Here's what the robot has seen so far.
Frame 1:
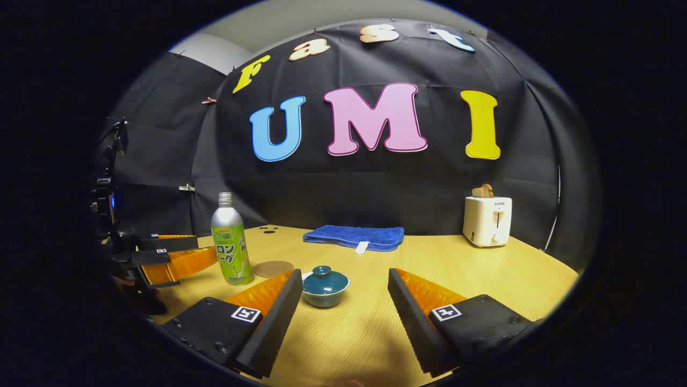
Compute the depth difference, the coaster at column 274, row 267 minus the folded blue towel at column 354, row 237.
Around -234 mm.
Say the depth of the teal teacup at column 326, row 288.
Around 202 mm.
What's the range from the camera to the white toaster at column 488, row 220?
Around 339 mm.
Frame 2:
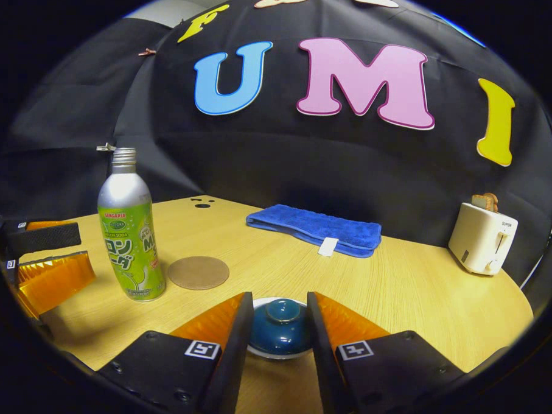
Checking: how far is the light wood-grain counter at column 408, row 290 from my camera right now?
Around 238 mm.
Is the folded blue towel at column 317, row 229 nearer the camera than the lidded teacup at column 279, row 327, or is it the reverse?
The lidded teacup.
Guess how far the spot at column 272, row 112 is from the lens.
Around 522 mm.
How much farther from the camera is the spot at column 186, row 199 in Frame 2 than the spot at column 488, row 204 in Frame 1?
449 mm.
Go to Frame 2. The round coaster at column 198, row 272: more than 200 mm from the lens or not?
Yes.
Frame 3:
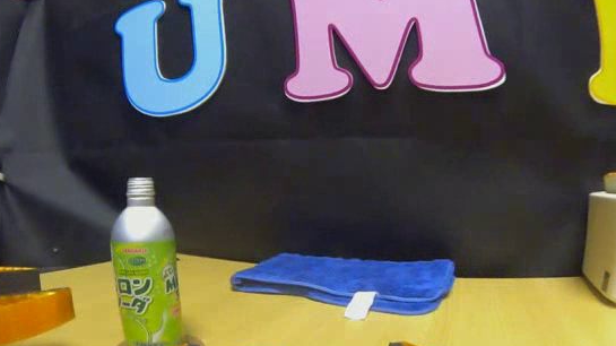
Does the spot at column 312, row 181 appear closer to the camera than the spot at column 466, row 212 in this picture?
No.
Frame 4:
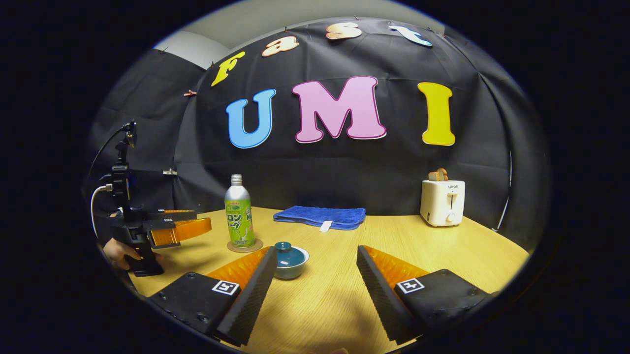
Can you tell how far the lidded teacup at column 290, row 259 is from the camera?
Around 210 mm.
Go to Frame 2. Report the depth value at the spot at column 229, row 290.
Around 235 mm.
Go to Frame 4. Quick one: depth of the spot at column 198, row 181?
Around 890 mm.
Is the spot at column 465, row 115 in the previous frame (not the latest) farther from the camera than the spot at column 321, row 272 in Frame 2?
Yes.
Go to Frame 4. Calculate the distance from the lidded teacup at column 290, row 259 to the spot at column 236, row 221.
Around 173 mm.
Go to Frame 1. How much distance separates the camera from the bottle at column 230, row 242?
Around 232 mm.
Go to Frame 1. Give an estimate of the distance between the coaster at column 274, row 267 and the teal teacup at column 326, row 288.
Around 200 mm.
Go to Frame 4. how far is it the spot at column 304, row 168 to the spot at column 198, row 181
Around 818 mm.
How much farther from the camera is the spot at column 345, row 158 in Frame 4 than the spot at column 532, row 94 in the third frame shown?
141 mm.
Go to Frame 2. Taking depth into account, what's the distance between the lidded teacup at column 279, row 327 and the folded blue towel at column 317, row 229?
Around 380 mm.
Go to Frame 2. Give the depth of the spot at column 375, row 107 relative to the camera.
Around 389 mm.
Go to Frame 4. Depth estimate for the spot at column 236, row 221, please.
Around 309 mm.
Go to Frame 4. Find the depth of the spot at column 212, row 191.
Around 945 mm.
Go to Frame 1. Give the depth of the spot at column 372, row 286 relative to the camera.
Around 276 mm.
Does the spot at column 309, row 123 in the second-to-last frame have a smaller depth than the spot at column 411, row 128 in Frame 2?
No.
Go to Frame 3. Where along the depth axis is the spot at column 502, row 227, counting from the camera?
Around 531 mm.
